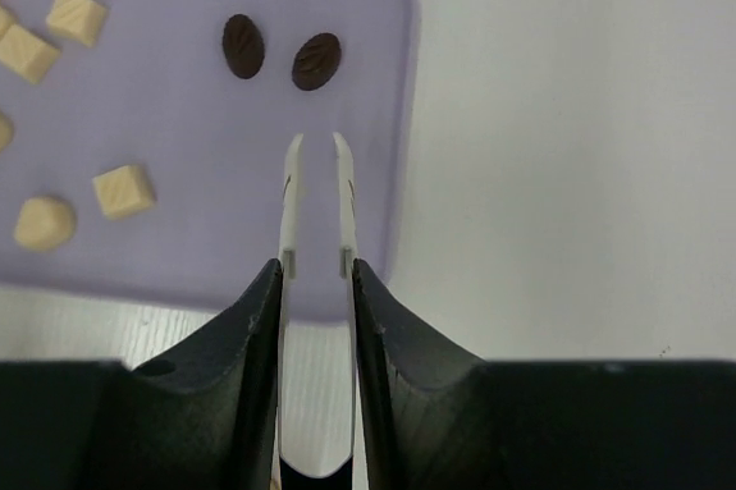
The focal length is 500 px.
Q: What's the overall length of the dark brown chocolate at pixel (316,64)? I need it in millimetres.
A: ~36 mm
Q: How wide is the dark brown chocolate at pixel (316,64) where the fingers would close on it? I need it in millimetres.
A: ~24 mm
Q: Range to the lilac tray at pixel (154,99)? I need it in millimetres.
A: ~303 mm
